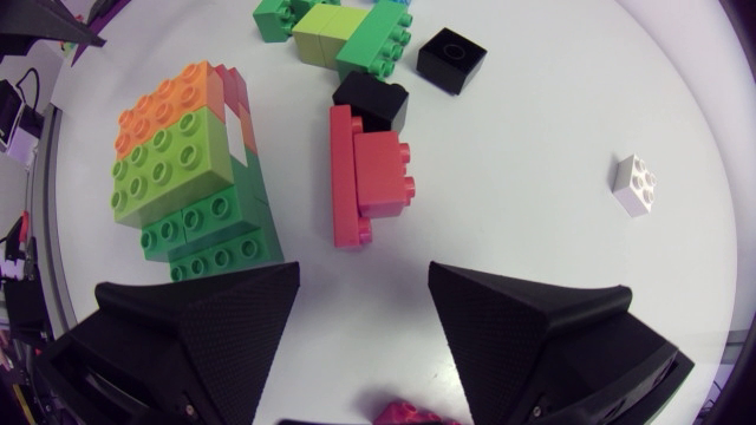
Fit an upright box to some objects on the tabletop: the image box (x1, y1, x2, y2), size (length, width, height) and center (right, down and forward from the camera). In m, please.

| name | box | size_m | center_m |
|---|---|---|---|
| black toy brick | [417, 28, 487, 94] | [0.036, 0.032, 0.023] | [0.045, -0.087, 0.140] |

